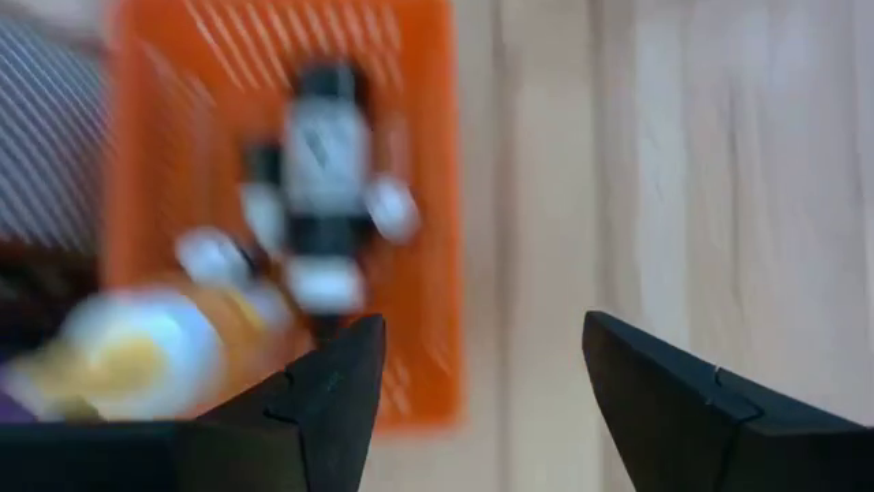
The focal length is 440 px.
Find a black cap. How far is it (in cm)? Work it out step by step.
Pixel: (335, 81)
Opposite edges: (297, 74), (368, 88)
Apparent size = √((368 - 297)² + (88 - 74)²) = 72 px
Physical size ≈ 2.8 cm
Depth = focal length × physical size / apparent size = 440 × 2.8 / 72 = 17.1 cm
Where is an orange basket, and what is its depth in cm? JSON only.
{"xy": [208, 53], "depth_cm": 17.0}
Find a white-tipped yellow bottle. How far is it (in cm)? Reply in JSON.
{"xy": [159, 346], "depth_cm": 10.0}
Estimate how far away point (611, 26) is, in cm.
21.8
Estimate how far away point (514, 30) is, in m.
0.214
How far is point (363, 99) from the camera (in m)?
0.177
